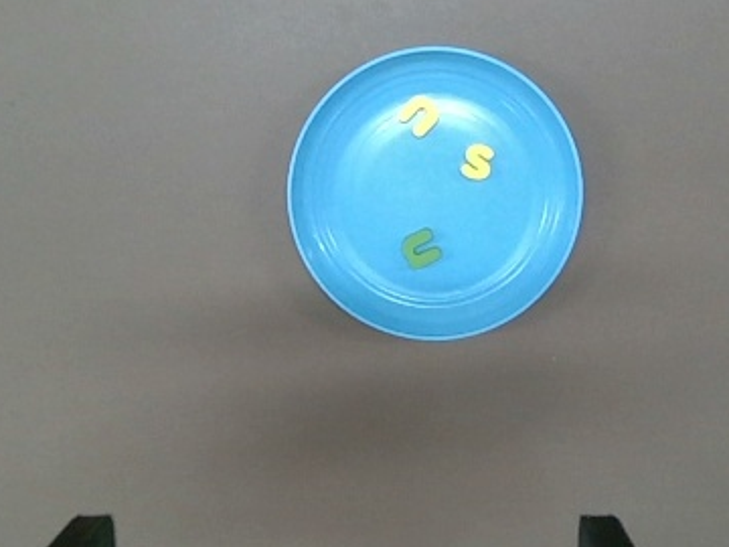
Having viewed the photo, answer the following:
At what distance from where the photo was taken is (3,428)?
0.593 meters

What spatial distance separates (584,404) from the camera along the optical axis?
571 millimetres

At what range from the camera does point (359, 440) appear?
0.583 metres

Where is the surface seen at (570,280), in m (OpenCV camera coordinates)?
(0.146, 0.005, 0.554)

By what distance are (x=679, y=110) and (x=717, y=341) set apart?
169 mm

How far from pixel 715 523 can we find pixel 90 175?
524mm

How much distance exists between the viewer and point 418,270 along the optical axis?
0.550 meters

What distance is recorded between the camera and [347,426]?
22.90 inches

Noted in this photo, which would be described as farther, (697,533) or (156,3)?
(697,533)

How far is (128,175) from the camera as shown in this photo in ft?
1.812

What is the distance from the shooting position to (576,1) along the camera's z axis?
1.693 ft

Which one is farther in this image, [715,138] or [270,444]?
[270,444]

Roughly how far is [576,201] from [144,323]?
31.5 centimetres

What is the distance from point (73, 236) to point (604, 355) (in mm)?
388

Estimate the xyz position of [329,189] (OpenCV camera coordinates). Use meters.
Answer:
(-0.024, -0.058, 0.539)

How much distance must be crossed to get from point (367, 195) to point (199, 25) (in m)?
0.162

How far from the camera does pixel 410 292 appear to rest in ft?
1.808

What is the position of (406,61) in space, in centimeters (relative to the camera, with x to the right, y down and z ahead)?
(2.8, -14.0, 51.4)

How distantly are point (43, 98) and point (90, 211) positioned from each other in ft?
0.274

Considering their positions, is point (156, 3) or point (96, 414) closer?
point (156, 3)

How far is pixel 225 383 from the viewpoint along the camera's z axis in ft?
1.900
